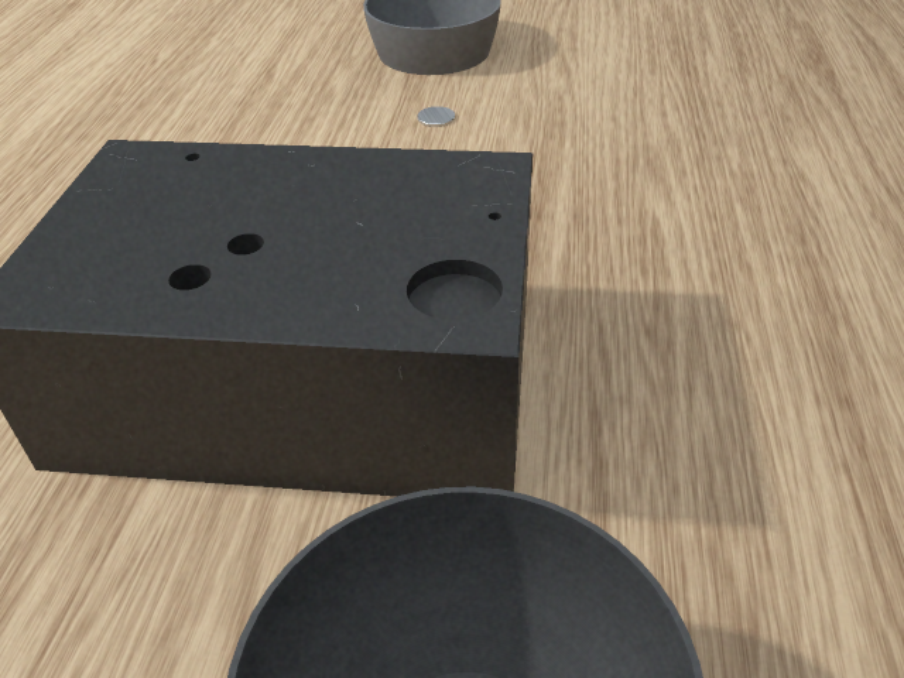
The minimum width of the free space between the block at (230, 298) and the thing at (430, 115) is 0.139 m.
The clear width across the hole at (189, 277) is 0.013 m.
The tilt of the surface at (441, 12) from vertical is 15 deg.
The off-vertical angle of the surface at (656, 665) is 14 deg.
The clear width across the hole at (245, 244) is 0.011 m.
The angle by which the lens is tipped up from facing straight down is 48 deg.
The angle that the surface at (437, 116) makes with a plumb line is 89 deg.
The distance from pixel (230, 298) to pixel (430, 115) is 0.248 m.
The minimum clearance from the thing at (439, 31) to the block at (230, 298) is 0.197 m.
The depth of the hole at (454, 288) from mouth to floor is 0.006 m.
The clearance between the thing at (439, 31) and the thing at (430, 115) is 0.043 m.
